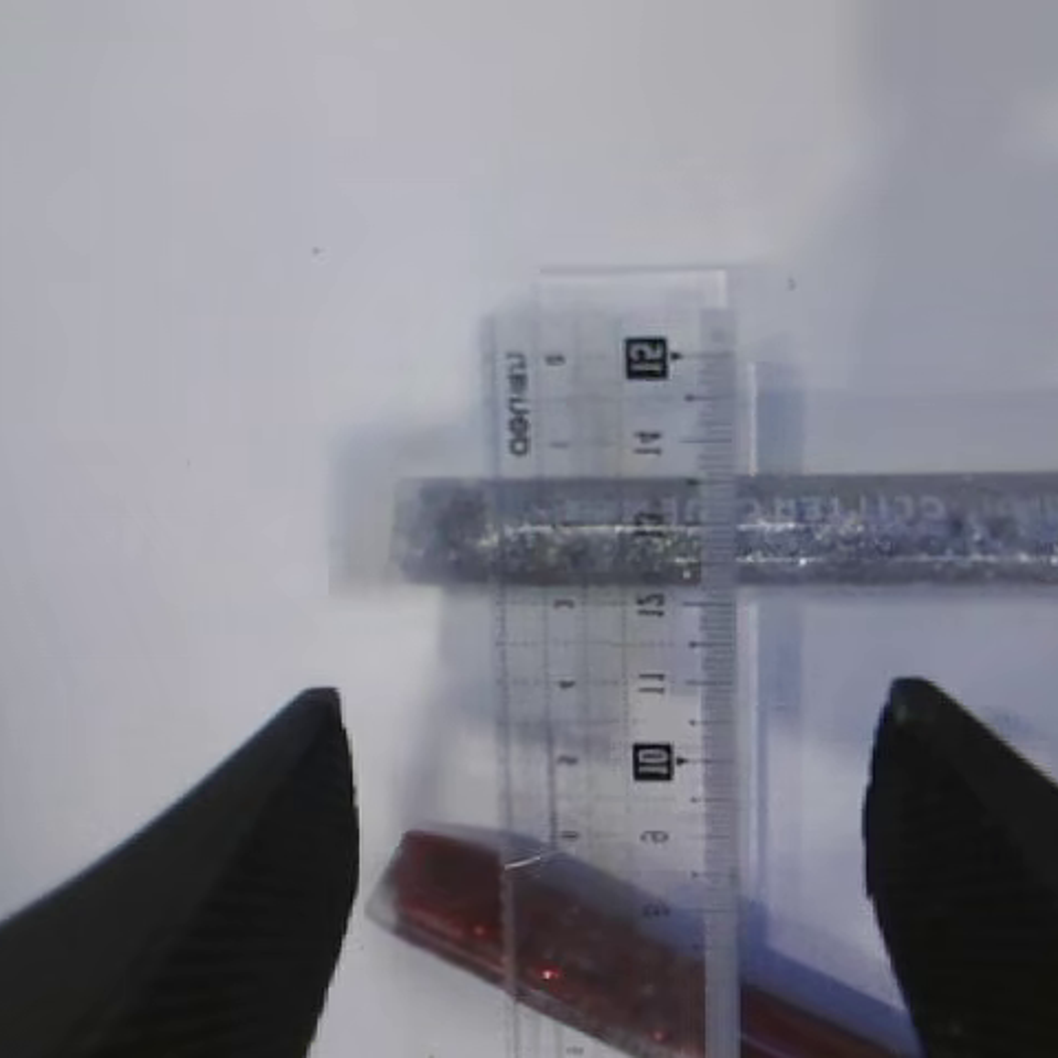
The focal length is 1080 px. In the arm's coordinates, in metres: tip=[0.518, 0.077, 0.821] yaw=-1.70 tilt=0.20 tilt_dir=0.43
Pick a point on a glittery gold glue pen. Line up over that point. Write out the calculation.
Glittery gold glue pen: at (787, 532)
Spot straight below the gripper: (613, 659)
Offset right in the image ≈ 0.021 m
Offset up in the image ≈ 0.017 m
Image right, in the arm's axes = (cos(yaw), sin(yaw)) = (cos(-1.70), sin(-1.70)) = (-0.129, -0.992)
Image up, in the arm's axes = (-sin(yaw), cos(yaw)) = (0.992, -0.129)
Move = offset right × image right + offset up × image up = 0.021 × (-0.129, -0.992) + 0.017 × (0.992, -0.129) = (0.014, -0.023) m
New position = tip + move = (0.518, 0.077) + (0.014, -0.023) = (0.532, 0.054) m
Distance to move = √(0.014² + (-0.023)²) = 0.027 m
Lined up before moving (within 0.02 m)? 0.027 ≥ 0.02, so no
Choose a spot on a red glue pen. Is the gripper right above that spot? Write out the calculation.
Red glue pen: at (591, 959)
Spot straight below the gripper: (613, 659)
Offset right in the image ≈ -0.004 m
Offset up in the image ≈ -0.042 m
Image right, in the arm's axes = (cos(yaw), sin(yaw)) = (cos(-1.70), sin(-1.70)) = (-0.129, -0.992)
Image up, in the arm's axes = (-sin(yaw), cos(yaw)) = (0.992, -0.129)
Move = offset right × image right + offset up × image up = -0.004 × (-0.129, -0.992) + (-0.042) × (0.992, -0.129) = (-0.041, 0.009) m
New position = tip + move = (0.518, 0.077) + (-0.041, 0.009) = (0.477, 0.086) m
Distance to move = √((-0.041)² + 0.009²) = 0.042 m
Lined up (within 0.02 m)? 0.042 ≥ 0.02, so no
